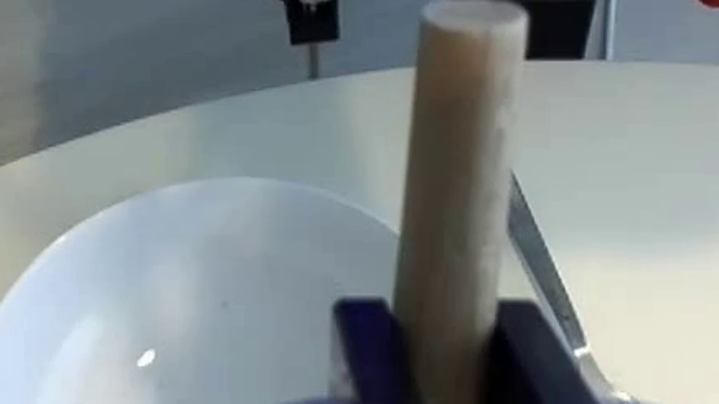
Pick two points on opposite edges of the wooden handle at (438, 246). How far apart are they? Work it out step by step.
Actual span ≈ 1.3 cm
Endpoints: (399, 242), (502, 253)
Span in the image = √((502 − 399)² + (253 − 242)²) = 104 px
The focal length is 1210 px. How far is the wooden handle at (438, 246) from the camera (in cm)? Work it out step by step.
Distance from the camera = focal length × actual span ÷ span in the image = 1210 × 1.3 ÷ 104 = 15.1 cm
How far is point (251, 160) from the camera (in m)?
0.516
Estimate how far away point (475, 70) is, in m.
0.149
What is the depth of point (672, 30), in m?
1.472
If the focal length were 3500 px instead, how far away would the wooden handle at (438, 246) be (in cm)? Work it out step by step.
Distance from the camera = focal length × actual span ÷ span in the image = 3500 × 1.3 ÷ 104 = 43.8 cm
